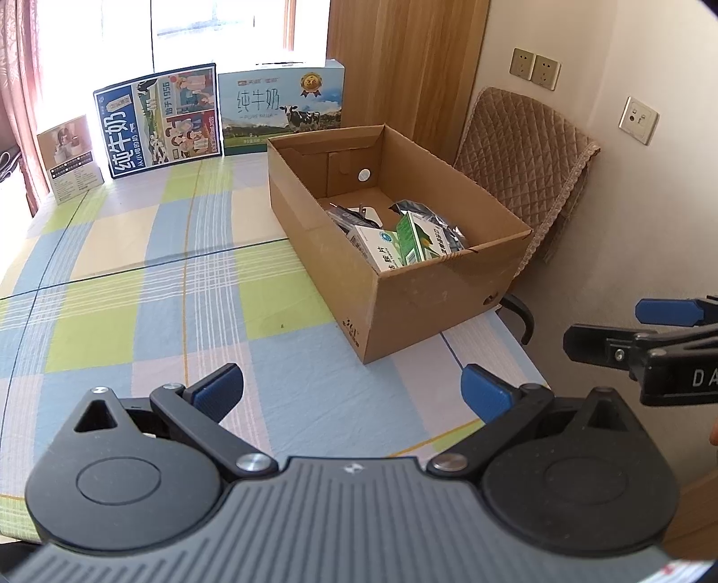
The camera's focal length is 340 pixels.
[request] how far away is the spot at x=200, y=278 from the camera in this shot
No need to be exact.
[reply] 42 centimeters
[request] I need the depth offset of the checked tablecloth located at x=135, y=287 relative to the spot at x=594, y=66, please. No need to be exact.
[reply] -10 centimeters
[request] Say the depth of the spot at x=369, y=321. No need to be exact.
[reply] 30 centimeters
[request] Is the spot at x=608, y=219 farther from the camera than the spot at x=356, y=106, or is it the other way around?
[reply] the spot at x=356, y=106
